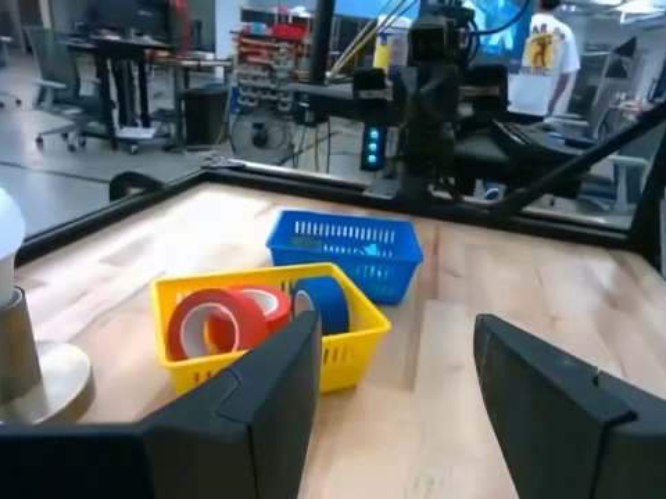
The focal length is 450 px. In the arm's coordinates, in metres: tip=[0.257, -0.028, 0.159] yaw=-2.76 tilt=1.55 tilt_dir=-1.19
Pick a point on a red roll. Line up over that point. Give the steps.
Red roll: at (275, 304)
Where the gripper would land: below the picture
Gap right in the picture: about -0.056 m
Gap up in the picture: about 0.205 m
Picture right, in the arm's axes = (cos(yaw), sin(yaw)) = (cos(-2.76), sin(-2.76)) = (-0.928, -0.372)
Picture up, in the arm's axes = (-sin(yaw), cos(yaw)) = (0.372, -0.928)
Move = gap right * picture right + gap up * picture up = -0.056 * (-0.928, -0.372) + 0.205 * (0.372, -0.928) = (0.128, -0.169) m
Target = tip + move = (0.257, -0.028) + (0.128, -0.169) = (0.385, -0.197) m
Distance to move = sqrt(0.128^2 + (-0.169)^2) = 0.212 m
Already lined up (within 0.02 m)? 0.212 >= 0.02, so no
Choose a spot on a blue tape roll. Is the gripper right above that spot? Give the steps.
Blue tape roll: at (318, 293)
Where the gripper would land: below the picture
Gap right in the picture: about -0.026 m
Gap up in the picture: about 0.215 m
Picture right, in the arm's axes = (cos(yaw), sin(yaw)) = (cos(-2.76), sin(-2.76)) = (-0.928, -0.372)
Picture up, in the arm's axes = (-sin(yaw), cos(yaw)) = (0.372, -0.928)
Move = gap right * picture right + gap up * picture up = -0.026 * (-0.928, -0.372) + 0.215 * (0.372, -0.928) = (0.104, -0.190) m
Target = tip + move = (0.257, -0.028) + (0.104, -0.190) = (0.361, -0.218) m
Distance to move = sqrt(0.104^2 + (-0.190)^2) = 0.217 m
Lined up (within 0.02 m)? 0.217 >= 0.02, so no
